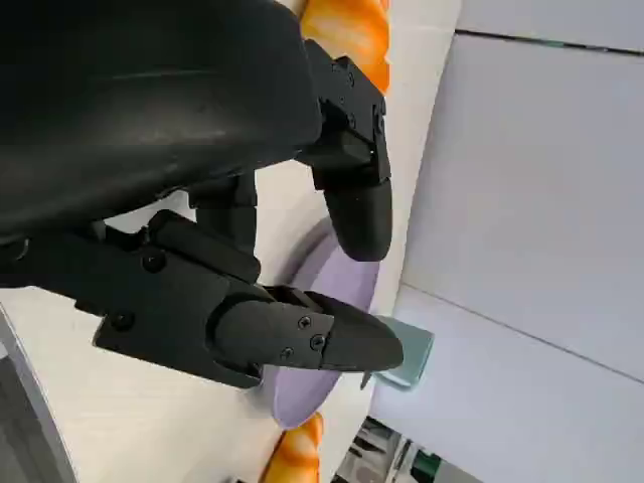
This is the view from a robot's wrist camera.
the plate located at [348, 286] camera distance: 0.416 meters
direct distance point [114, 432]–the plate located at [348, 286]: 0.260 meters
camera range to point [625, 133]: 0.442 meters
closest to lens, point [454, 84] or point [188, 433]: point [188, 433]
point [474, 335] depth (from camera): 0.654 meters
